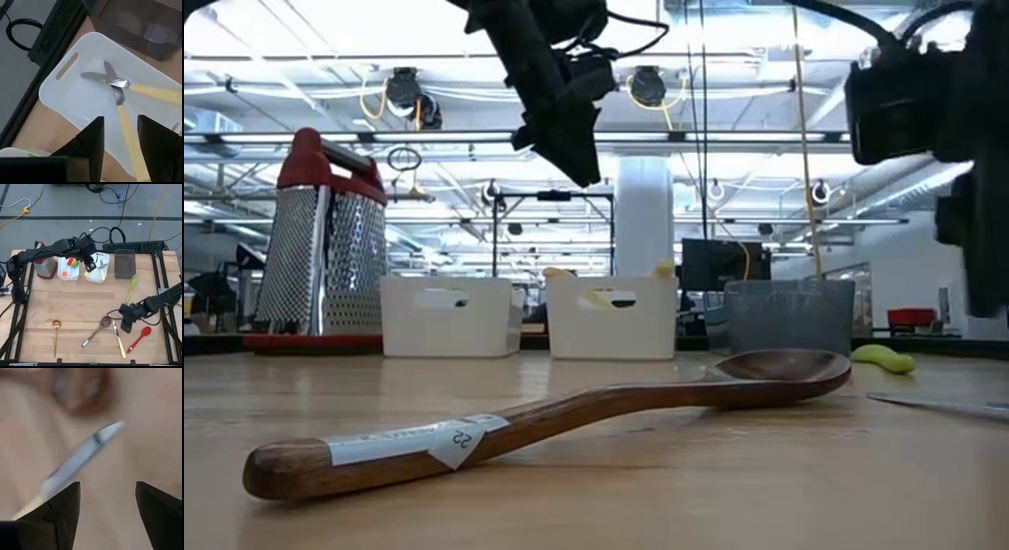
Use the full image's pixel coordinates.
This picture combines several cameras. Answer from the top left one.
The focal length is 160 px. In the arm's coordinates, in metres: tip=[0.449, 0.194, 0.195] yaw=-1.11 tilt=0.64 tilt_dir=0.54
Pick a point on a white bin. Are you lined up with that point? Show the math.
White bin: at (67, 96)
Where the gripper would land if lowered straight down: (116, 133)
Error right in the picture ≈ -0.092 m
Error up in the picture ≈ 0.070 m
Picture right, in the arm's axes = (cos(yaw), sin(yaw)) = (cos(-1.11), sin(-1.11)) = (0.445, -0.896)
Picture up, in the arm's axes = (-sin(yaw), cos(yaw)) = (0.896, 0.445)
Move = error right × picture right + error up × picture up = -0.092 × (0.445, -0.896) + 0.070 × (0.896, 0.445) = (0.022, 0.114) m
Target = tip + move = (0.449, 0.194) + (0.022, 0.114) = (0.471, 0.308) m
Distance to move = √(0.022² + 0.114²) = 0.116 m
Lined up (within 0.02 m)? 0.116 ≥ 0.02, so no
